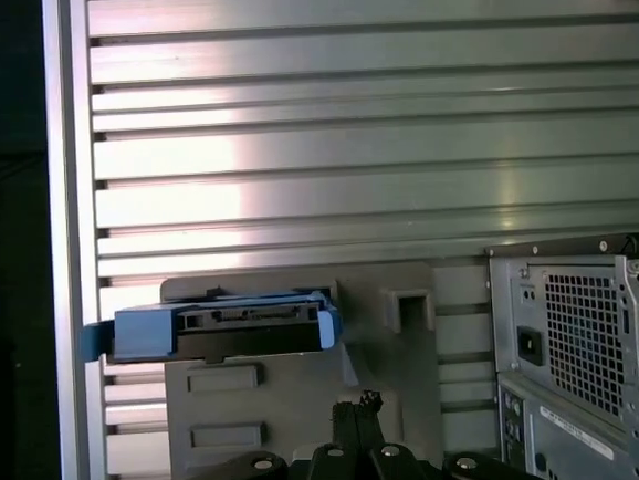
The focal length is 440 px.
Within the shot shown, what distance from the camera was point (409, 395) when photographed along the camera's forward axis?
346 mm

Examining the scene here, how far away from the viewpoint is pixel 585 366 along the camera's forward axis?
0.25 m

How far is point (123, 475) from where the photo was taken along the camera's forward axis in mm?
347

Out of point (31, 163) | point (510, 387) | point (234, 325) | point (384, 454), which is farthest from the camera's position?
point (31, 163)

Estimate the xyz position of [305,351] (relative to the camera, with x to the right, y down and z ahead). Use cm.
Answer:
(-0.6, 5.1, 20.0)

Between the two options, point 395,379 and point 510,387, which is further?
point 395,379

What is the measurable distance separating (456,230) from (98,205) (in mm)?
294

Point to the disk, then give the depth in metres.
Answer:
[222,323], 0.202 metres

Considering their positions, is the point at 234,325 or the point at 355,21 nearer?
the point at 234,325

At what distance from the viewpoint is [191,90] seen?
0.36 metres

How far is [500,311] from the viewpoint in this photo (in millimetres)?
344

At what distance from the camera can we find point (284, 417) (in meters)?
0.34

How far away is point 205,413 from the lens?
0.34m

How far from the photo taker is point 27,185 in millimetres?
1183

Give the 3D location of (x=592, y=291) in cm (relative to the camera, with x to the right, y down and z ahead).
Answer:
(15.3, 2.9, 24.1)

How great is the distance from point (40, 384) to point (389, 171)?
3.933 feet

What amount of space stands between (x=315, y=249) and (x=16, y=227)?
115.1cm

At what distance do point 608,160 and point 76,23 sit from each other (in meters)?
0.46
